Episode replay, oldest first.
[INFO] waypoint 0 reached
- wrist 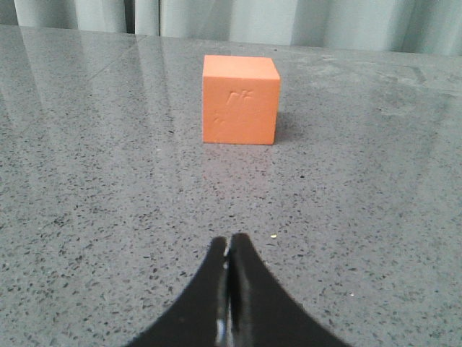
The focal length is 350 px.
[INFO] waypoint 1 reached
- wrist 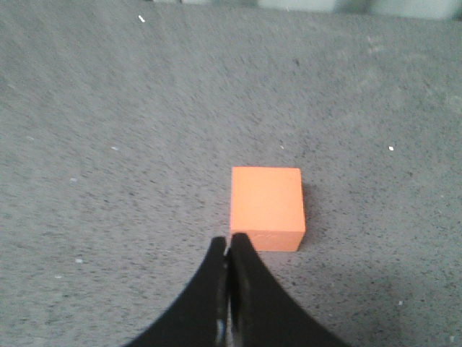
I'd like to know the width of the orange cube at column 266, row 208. 62 millimeters
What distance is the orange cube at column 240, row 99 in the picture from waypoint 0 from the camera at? 285 millimeters
